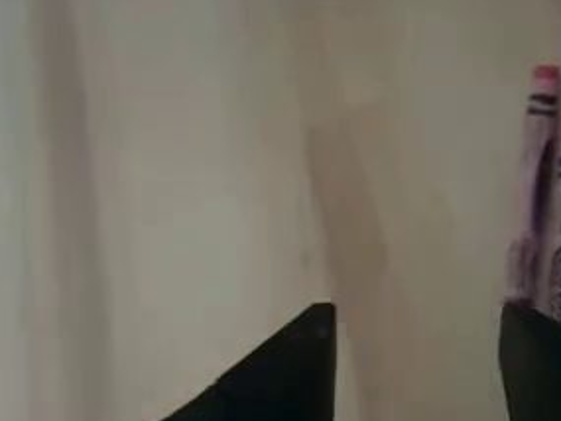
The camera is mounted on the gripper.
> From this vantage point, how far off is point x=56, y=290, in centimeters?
30.2 cm
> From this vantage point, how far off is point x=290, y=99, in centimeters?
24.2 cm
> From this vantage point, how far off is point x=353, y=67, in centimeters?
22.8 cm
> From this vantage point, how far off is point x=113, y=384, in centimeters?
27.3 cm
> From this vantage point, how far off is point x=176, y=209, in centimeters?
26.7 cm
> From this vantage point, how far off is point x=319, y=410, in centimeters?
8.3 cm
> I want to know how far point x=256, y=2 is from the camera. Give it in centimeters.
25.9 cm
